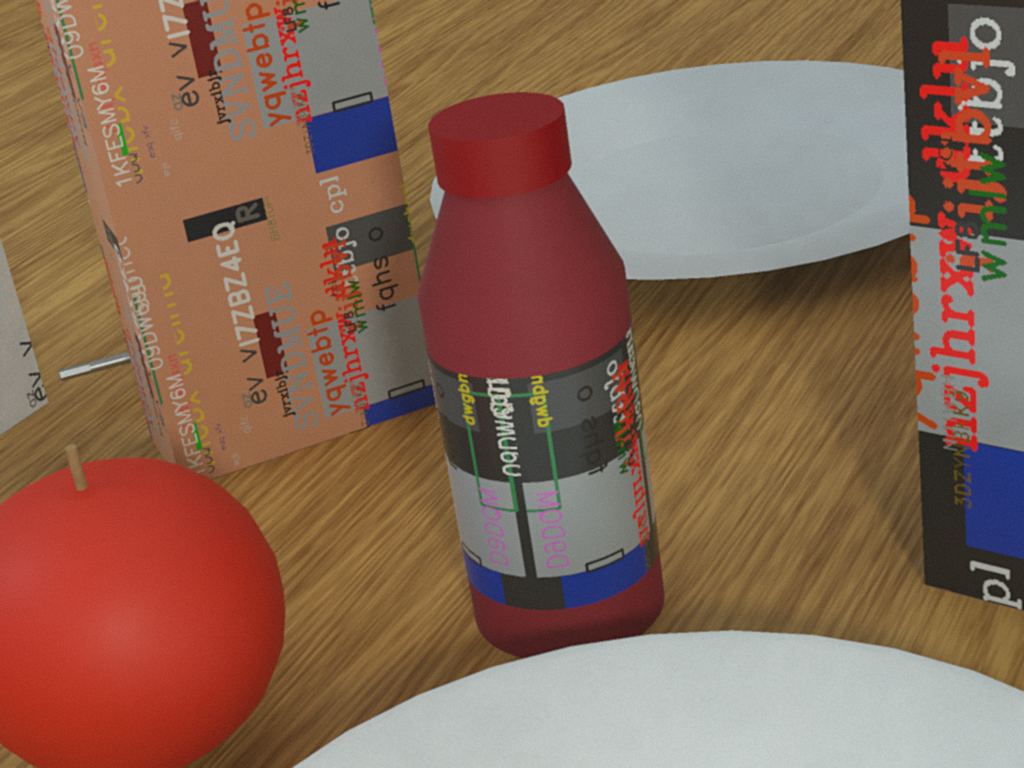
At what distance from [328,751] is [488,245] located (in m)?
0.112

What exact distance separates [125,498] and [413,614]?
0.095 metres

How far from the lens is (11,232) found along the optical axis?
745 millimetres

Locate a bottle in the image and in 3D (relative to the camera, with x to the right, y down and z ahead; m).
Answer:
[536, 385], at (0.005, 0.000, 0.398)

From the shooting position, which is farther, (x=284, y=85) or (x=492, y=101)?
(x=284, y=85)

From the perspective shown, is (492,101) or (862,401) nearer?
(492,101)

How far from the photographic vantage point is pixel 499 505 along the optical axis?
41.5 centimetres

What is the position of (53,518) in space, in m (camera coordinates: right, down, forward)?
(-0.098, 0.029, 0.389)

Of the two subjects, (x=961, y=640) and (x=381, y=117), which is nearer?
(x=961, y=640)

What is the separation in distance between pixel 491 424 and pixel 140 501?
3.09 inches

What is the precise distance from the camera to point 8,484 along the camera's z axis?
0.550m

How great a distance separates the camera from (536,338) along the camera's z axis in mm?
393

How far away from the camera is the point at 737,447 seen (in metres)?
0.509

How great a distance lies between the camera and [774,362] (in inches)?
21.71

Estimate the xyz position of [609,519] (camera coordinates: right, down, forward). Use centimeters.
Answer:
(2.2, 3.1, 41.8)

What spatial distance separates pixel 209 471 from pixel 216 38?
12.8 cm

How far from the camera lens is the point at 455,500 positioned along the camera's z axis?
430 mm

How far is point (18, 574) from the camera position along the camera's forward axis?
0.381 metres
